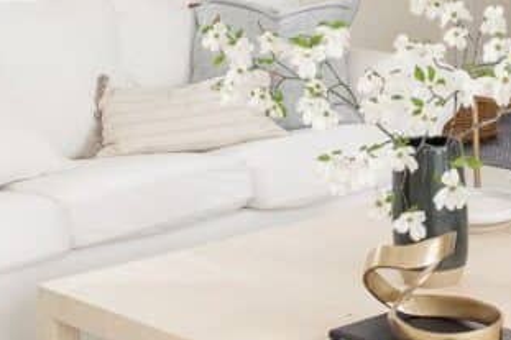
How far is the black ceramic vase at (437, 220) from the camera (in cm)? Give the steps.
Edge pixels: (424, 139), (442, 270)
Physical span: about 24.7 cm
Span in pixels = sqrt((442 - 424)^2 + (270 - 139)^2) = 132 px
Focal length: about 1670 px
Depth = focal length * physical span / span in pixels = 1670 * 24.7 / 132 = 312.5 cm
